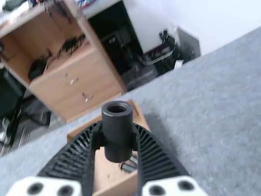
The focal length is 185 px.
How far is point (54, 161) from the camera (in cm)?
9.2
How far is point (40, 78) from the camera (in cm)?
119.2
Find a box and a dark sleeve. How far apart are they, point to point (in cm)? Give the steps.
Box: pixel (139, 116), depth ≈ 45.4 cm
Dark sleeve: pixel (117, 115), depth ≈ 11.2 cm
Difference in the image plane ≈ 5.3 cm
Depth difference = 45.4 - 11.2 = 34.2 cm
Distance = √(difference in the image plane² + depth difference²) = √(5.3² + 34.2²) = 34.6 cm
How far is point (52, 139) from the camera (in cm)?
60.6
